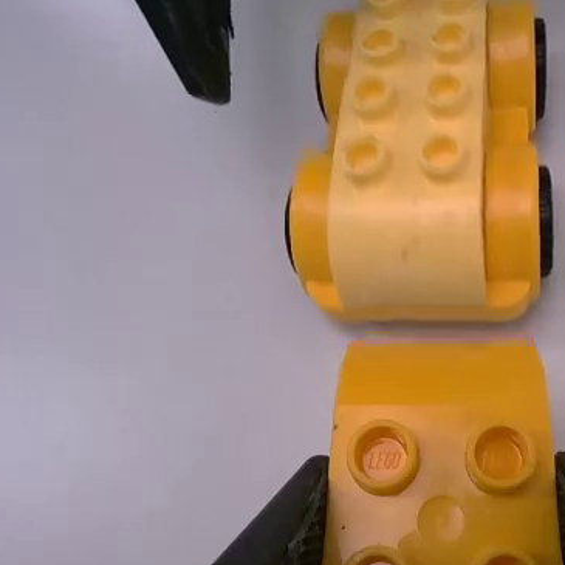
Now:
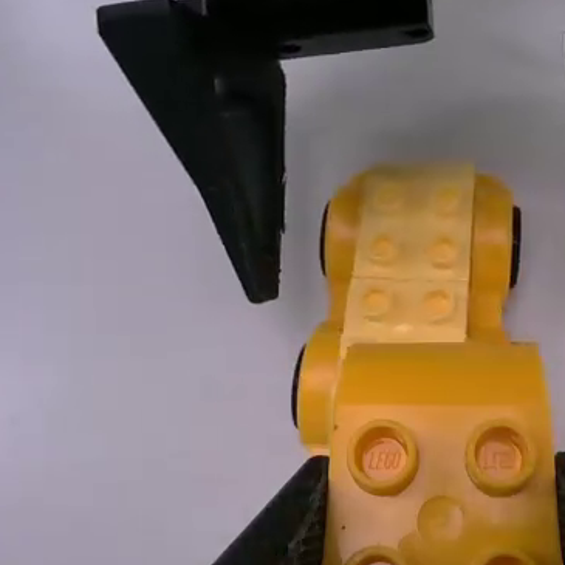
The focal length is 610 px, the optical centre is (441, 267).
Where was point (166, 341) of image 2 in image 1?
[158, 210]
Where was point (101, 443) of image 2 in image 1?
[90, 317]
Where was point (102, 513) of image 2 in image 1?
[92, 387]
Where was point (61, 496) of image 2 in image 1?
[48, 372]
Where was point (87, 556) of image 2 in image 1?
[75, 431]
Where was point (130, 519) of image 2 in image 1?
[121, 391]
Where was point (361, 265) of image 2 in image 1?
[355, 66]
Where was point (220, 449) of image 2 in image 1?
[217, 313]
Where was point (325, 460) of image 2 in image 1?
on the gripper
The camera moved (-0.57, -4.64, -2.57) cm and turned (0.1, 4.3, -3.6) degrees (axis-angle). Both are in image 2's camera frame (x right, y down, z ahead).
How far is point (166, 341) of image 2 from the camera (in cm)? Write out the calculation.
Match in image 1: (158, 210)
Lens distortion: small
Without the rotation = (158, 210) rotated by (-0.1, -4.3, 3.6) degrees = (105, 189)
Parallax in y = 189 − 341 = -152 px
Pixels from centre = 189 − 267 = -78 px
Depth = (focal length × move down − pixels from centre × move ahead) ÷ parallax = (610 × (-4.64) − (-78) × (-2.57)) ÷ (-152) = (-2830.4 − 200.46) ÷ (-152) = -3030.86 ÷ (-152) = 19.9 cm
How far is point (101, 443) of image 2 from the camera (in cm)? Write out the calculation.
Match in image 1: (90, 317)
Lens distortion: small
Without the rotation = (90, 317) rotated by (-0.1, -4.3, 3.6) degrees = (24, 296)
Parallax in y = 296 − 443 = -147 px
Pixels from centre = 296 − 267 = 29 px
Depth = (focal length × move down − pixels from centre × move ahead) ÷ parallax = (610 × (-4.64) − 29 × (-2.57)) ÷ (-147) = (-2830.4 − (-74.53)) ÷ (-147) = -2755.87 ÷ (-147) = 18.7 cm
